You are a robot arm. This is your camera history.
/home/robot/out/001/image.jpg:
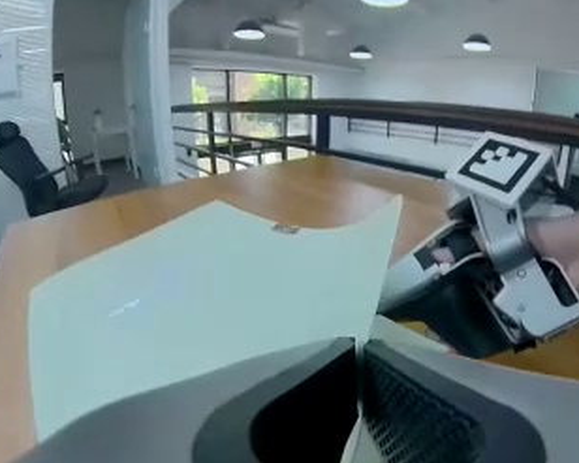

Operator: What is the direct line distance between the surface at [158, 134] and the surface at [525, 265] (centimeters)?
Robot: 303.5
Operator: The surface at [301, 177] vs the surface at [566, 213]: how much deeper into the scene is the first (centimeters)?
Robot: 65.1
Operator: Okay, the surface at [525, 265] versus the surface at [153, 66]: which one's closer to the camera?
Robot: surface at [525, 265]
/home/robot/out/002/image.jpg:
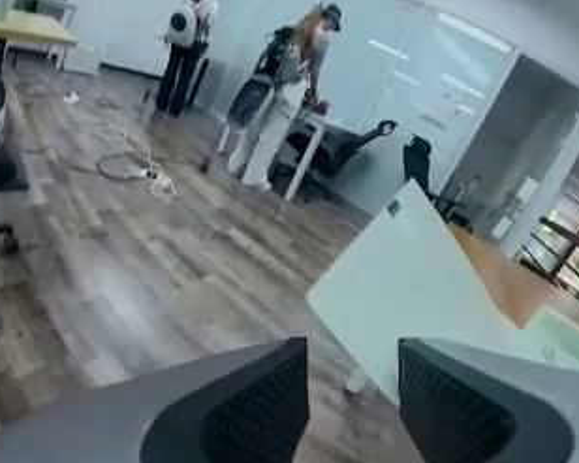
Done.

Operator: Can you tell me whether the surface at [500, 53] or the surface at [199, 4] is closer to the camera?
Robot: surface at [500, 53]
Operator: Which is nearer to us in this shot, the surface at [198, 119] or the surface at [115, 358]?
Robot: surface at [115, 358]
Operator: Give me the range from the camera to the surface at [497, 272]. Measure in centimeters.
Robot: 56.1
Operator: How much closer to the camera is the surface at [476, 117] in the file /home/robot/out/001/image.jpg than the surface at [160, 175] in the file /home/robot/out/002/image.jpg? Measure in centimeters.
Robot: 125.1
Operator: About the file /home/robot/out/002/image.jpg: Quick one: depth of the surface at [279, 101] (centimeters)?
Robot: 200.6
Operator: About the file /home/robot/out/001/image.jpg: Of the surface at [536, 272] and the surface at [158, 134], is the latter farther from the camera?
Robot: yes
